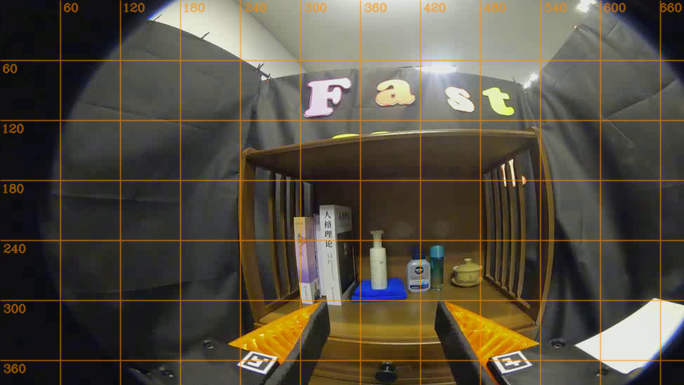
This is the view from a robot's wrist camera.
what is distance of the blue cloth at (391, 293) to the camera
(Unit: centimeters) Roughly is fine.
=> 47
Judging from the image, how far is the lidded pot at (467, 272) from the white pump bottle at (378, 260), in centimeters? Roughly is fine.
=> 23
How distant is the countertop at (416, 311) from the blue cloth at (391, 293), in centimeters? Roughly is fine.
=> 9
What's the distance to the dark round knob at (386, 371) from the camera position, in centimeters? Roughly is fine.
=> 26
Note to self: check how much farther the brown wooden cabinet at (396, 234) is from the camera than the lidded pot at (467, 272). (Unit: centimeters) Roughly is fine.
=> 18
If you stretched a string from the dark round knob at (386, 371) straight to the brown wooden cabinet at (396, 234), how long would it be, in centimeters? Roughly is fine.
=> 45
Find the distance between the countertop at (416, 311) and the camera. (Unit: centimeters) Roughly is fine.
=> 39
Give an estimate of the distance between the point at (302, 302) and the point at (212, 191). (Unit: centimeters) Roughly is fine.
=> 77
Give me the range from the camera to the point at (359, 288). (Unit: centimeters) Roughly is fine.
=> 51
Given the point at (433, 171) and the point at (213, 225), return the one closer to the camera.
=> point at (433, 171)
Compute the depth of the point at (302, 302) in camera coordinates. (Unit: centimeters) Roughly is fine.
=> 49
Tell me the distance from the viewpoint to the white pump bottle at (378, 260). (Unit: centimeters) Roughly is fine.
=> 54
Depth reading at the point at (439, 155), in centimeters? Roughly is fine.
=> 44
